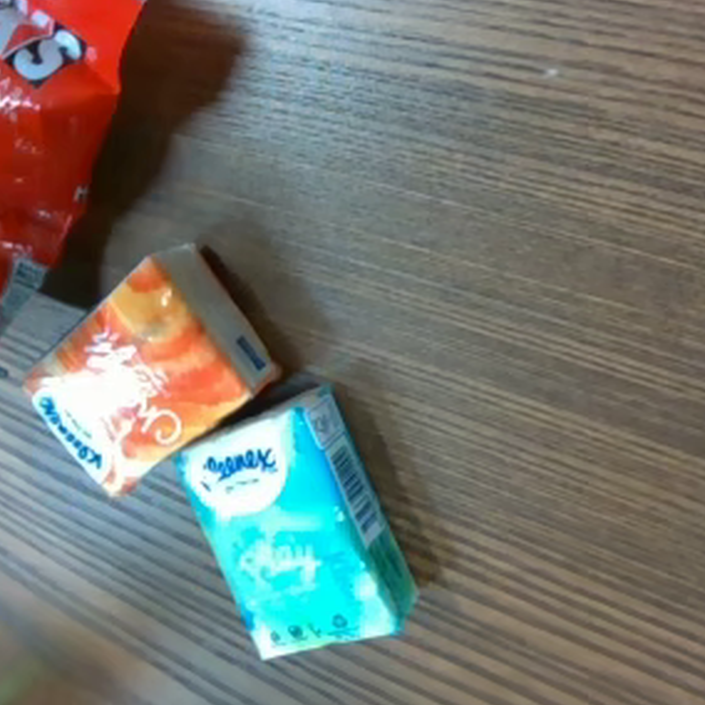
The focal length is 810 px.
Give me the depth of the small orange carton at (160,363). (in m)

0.241 m.

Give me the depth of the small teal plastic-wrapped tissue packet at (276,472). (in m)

0.235 m.

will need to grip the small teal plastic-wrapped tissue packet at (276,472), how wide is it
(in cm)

5.2 cm.

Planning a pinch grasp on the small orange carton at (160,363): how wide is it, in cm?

5.0 cm.

